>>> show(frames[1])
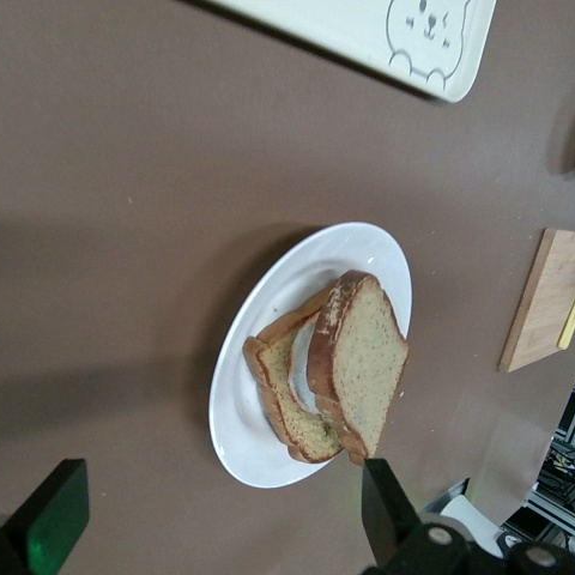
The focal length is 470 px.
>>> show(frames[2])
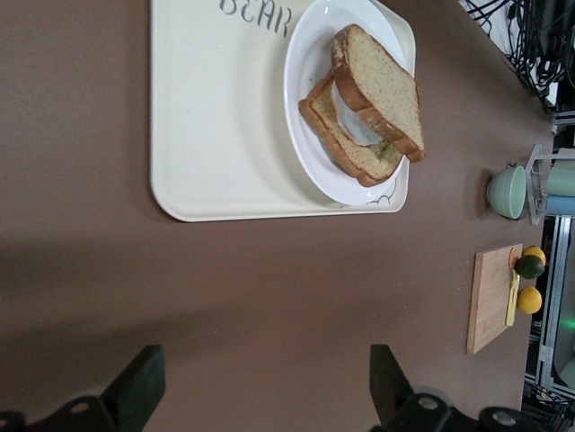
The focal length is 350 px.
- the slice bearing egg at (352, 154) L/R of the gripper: right
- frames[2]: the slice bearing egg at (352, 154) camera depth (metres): 0.390
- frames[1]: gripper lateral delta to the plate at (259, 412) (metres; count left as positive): -0.013
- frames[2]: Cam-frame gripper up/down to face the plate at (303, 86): up
